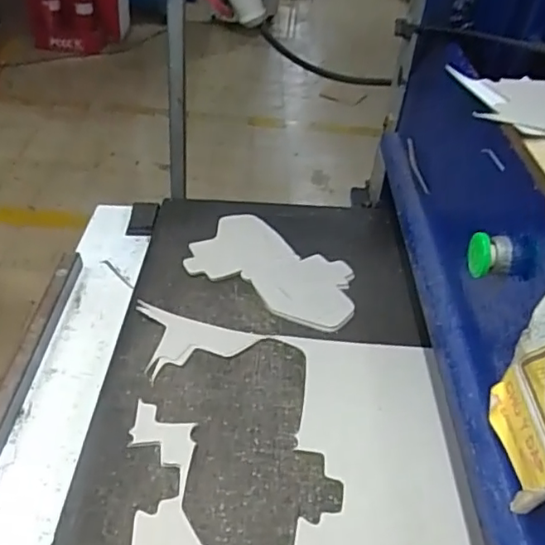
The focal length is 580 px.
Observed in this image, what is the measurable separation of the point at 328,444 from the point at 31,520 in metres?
0.316

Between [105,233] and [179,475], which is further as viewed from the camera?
[105,233]

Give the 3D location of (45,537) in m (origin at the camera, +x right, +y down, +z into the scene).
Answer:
(-0.226, 0.263, 0.577)

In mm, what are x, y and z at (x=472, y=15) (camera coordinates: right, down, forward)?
(281, -361, 816)

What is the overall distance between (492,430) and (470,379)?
60 millimetres

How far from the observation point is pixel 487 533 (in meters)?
0.442

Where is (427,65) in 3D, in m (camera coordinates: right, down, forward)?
(0.211, -0.281, 0.791)

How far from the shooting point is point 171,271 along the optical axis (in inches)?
33.94

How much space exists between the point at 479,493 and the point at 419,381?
255 mm

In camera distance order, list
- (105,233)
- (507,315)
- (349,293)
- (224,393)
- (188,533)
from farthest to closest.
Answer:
(105,233)
(349,293)
(224,393)
(188,533)
(507,315)

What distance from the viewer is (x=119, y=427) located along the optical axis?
64.3 centimetres

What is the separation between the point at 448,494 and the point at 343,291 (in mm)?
327

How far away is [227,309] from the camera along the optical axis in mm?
809

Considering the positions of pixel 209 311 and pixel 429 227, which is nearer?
pixel 429 227

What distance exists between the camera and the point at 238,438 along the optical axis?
2.109 ft

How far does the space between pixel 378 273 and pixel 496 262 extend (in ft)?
1.301

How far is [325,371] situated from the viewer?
0.724m

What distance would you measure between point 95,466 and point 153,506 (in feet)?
0.262

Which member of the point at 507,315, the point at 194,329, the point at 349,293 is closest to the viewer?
the point at 507,315

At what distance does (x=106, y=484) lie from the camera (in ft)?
1.951

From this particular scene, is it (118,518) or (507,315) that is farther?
(118,518)

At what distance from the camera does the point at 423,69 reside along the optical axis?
80.4 centimetres

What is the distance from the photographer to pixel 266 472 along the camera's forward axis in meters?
0.611
